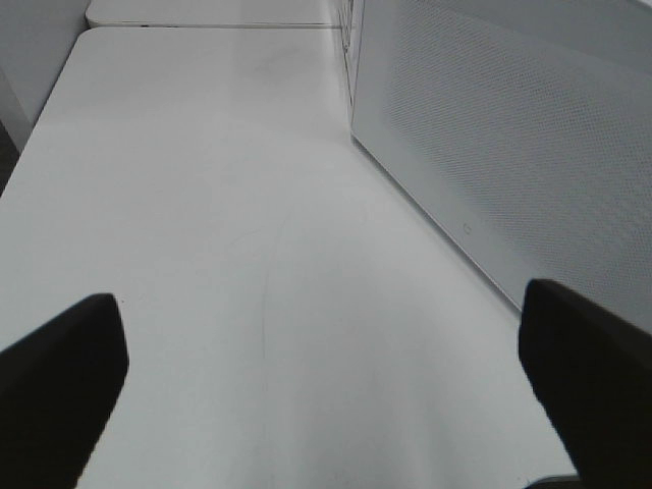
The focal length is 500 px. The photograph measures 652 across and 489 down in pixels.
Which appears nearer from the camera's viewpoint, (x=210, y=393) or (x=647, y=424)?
(x=647, y=424)

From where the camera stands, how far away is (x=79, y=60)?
2.179 ft

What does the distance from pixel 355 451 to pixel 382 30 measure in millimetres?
338

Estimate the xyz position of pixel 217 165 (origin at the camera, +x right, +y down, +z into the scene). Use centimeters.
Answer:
(-11.3, -6.0, 53.1)

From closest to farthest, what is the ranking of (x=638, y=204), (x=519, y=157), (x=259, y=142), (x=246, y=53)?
1. (x=638, y=204)
2. (x=519, y=157)
3. (x=259, y=142)
4. (x=246, y=53)

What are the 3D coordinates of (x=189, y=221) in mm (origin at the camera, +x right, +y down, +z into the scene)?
(-127, -1, 478)

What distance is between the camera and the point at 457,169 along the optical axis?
1.368ft

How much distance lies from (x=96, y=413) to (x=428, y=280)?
358 millimetres

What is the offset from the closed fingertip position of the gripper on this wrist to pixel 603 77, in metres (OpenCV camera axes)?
(0.153, -0.111, 0.157)

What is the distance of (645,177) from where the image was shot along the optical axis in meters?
0.277

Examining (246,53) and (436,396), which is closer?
(436,396)

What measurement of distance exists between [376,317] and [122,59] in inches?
19.49

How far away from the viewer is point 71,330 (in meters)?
0.097

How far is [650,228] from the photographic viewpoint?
11.20 inches

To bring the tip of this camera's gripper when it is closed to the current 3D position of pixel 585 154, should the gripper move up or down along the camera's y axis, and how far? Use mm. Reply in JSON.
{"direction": "up", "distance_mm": 73}

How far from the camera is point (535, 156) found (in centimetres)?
34.0

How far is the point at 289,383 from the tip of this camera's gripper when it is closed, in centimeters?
26.8

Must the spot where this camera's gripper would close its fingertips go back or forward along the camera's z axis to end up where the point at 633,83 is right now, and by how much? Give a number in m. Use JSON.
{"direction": "forward", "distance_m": 0.143}

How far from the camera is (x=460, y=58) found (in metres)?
0.368

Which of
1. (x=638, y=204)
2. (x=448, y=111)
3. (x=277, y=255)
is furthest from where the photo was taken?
(x=277, y=255)

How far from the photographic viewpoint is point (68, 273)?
437mm

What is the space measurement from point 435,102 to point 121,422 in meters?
0.336

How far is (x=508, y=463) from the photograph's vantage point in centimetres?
33.9

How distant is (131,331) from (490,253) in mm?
299

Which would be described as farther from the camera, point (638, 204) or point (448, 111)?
point (448, 111)

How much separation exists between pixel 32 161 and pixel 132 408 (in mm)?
312

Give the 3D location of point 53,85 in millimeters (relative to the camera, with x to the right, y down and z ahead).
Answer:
(-336, -171, 631)
